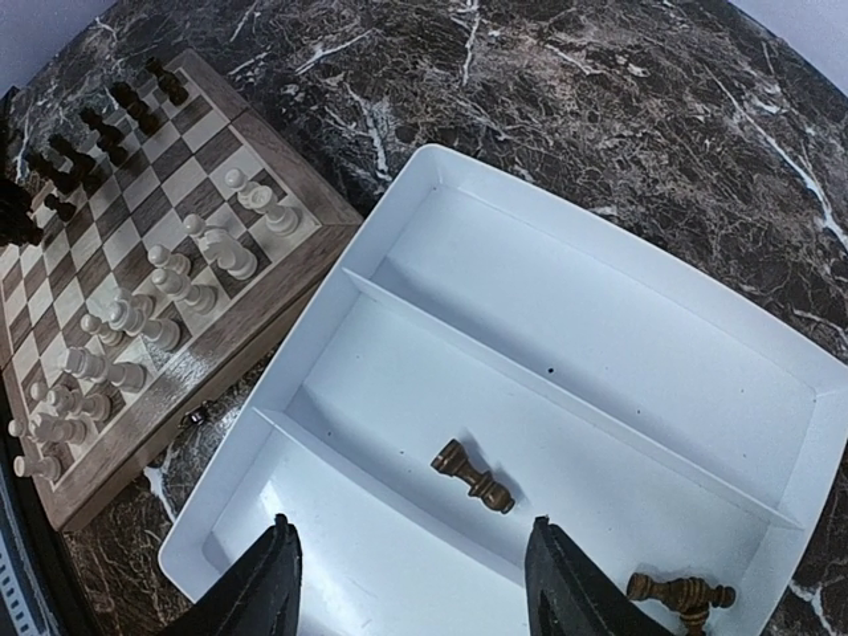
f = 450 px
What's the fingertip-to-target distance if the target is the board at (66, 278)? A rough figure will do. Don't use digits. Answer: thirty-two centimetres
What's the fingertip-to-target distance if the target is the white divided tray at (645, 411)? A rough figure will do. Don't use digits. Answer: sixteen centimetres
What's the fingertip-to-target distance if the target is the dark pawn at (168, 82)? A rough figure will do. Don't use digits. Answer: thirty-six centimetres
